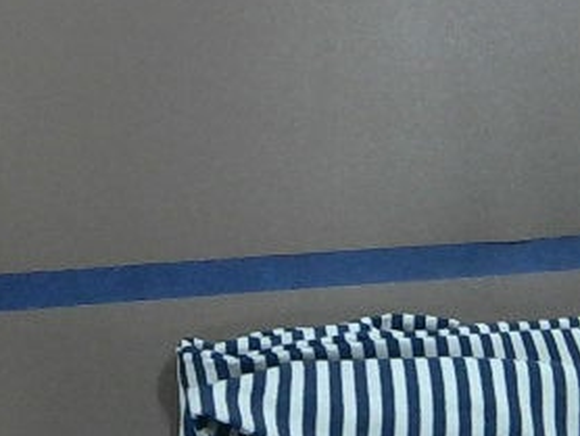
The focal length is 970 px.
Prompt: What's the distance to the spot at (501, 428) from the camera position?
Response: 27 cm

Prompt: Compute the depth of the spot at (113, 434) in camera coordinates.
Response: 26 cm

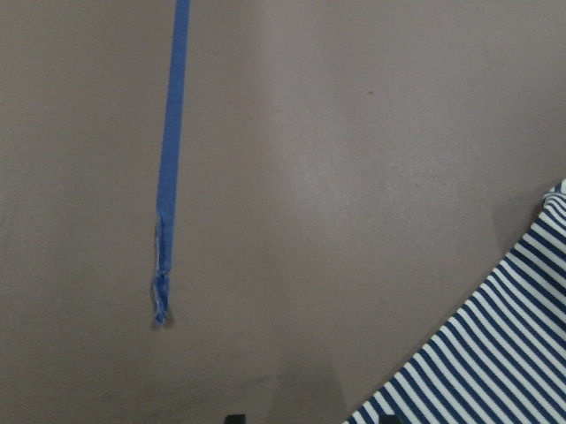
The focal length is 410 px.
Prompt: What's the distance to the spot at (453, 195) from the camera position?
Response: 23 cm

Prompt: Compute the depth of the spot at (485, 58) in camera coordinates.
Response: 28 cm

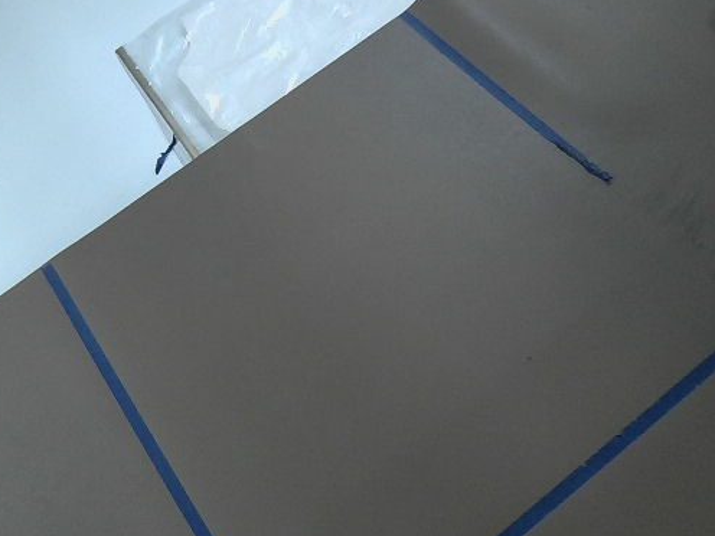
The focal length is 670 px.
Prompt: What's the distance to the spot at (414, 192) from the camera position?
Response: 56 cm

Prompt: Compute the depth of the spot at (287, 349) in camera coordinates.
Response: 51 cm

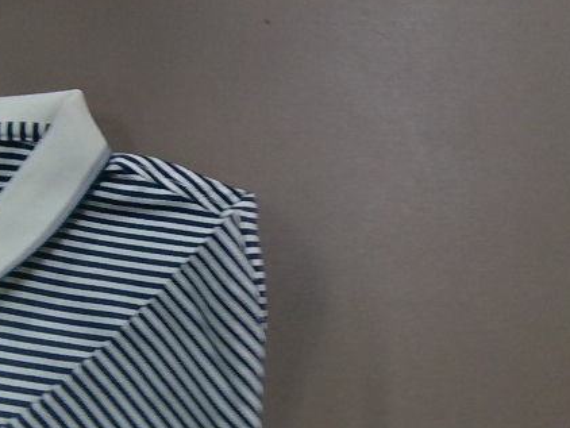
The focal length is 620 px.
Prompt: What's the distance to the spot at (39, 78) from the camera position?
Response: 37 cm

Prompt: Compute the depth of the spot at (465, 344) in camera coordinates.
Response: 32 cm

